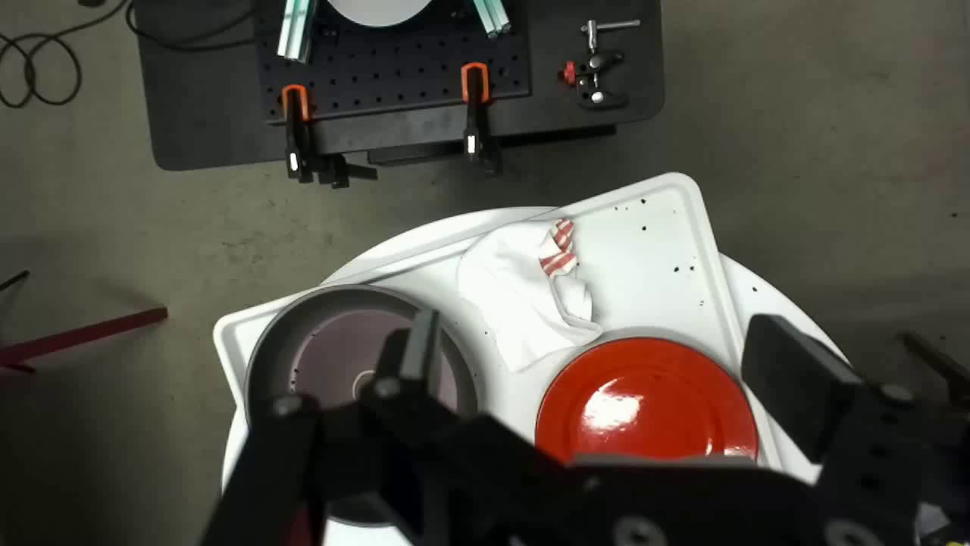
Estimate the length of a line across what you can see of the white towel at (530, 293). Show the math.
Physical size: about 16.3 cm
Edges: (503, 227), (553, 350)
Apparent size = sqrt((553 - 503)^2 + (350 - 227)^2) = 133 px
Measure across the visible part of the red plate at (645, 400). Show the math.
Physical size: about 23.2 cm
Edges: (542, 401), (744, 397)
Apparent size = sqrt((744 - 542)^2 + (401 - 397)^2) = 202 px
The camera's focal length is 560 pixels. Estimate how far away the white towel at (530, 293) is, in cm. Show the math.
Depth = focal length * physical size / apparent size = 560 * 16.3 / 133 = 68.6 cm
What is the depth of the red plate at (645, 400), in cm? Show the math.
Depth = focal length * physical size / apparent size = 560 * 23.2 / 202 = 64.3 cm
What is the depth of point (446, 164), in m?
1.51
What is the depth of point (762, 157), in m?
1.36
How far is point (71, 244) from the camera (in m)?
1.73
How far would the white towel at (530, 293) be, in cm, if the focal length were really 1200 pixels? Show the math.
Depth = focal length * physical size / apparent size = 1200 * 16.3 / 133 = 147.1 cm
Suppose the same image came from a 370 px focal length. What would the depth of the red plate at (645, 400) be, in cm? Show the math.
Depth = focal length * physical size / apparent size = 370 * 23.2 / 202 = 42.5 cm
